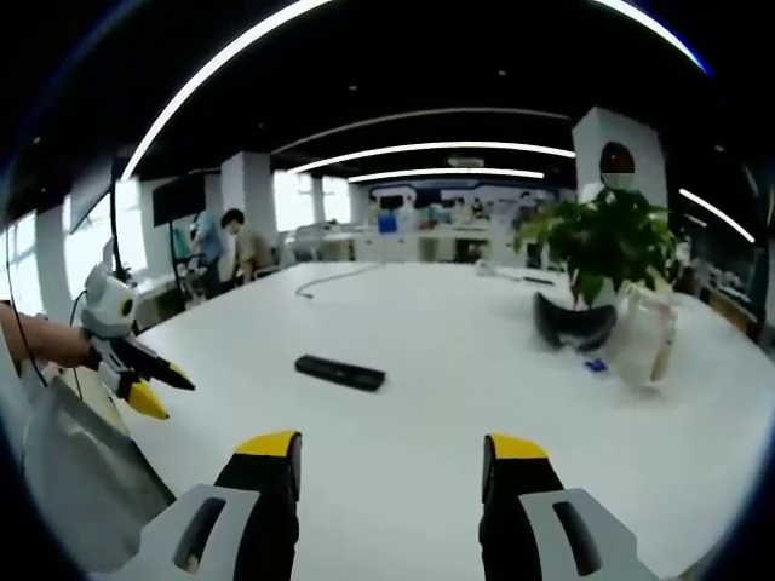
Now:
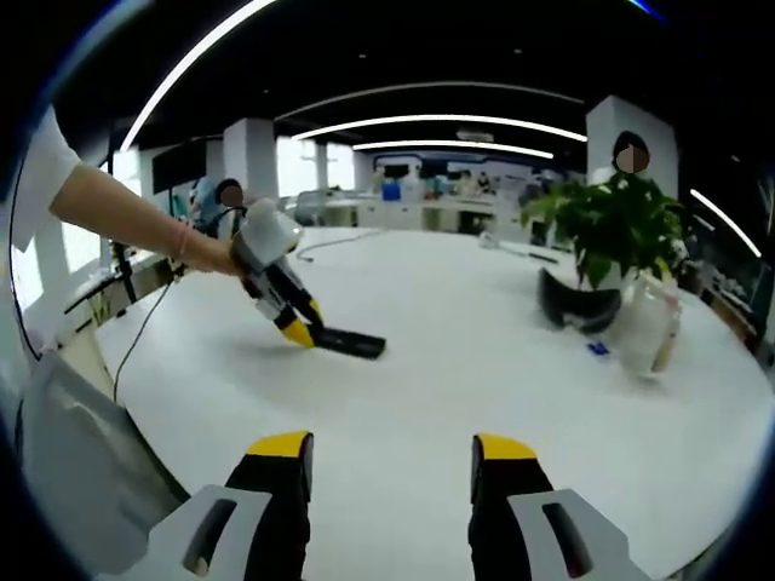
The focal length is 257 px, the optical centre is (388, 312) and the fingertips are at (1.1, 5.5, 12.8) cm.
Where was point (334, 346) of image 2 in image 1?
[335, 378]
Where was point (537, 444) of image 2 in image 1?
[547, 446]
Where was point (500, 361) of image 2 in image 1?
[499, 385]
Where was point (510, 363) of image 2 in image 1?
[509, 387]
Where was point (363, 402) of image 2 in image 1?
[365, 429]
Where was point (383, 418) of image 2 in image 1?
[384, 443]
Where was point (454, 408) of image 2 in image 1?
[453, 430]
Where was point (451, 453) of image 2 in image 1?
[450, 470]
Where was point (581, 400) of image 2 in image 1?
[581, 415]
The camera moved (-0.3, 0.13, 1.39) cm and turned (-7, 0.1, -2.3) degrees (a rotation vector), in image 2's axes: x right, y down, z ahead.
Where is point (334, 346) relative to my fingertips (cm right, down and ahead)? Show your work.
In image 1: (335, 378)
Lens distortion: small
Without the rotation = (335, 378) rotated by (7, -0.1, 2.3) degrees = (334, 343)
Parallax in y = 343 - 346 = -3 px, too small to triangulate
Estimated depth ≈ 34.9 cm
Right of the camera = (x - centre x) × depth / focal length = (334 - 388) × 34.9 / 257 = -7.3 cm
Down from the camera = (y - centre y) × depth / focal length = (346 - 312) × 34.9 / 257 = 4.6 cm
Offset = (right, down, depth) - fingertips = (-7.3, 4.6, 34.9) - (1.1, 5.5, 12.8) = (-8.4, -0.9, 22.1) cm
Between the fingers? no
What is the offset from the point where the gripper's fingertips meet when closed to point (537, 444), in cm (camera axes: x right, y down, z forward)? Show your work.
In image 1: (547, 446)
Lens distortion: too large to triangulate
Estimated depth ≈ 20.1 cm
Right of the camera ≈ 14.9 cm
Down from the camera ≈ 13.2 cm
Offset = (right, down, depth) - fingertips = (14.9, 13.2, 20.1) - (1.1, 5.5, 12.8) = (13.8, 7.7, 7.3) cm
Between the fingers? no
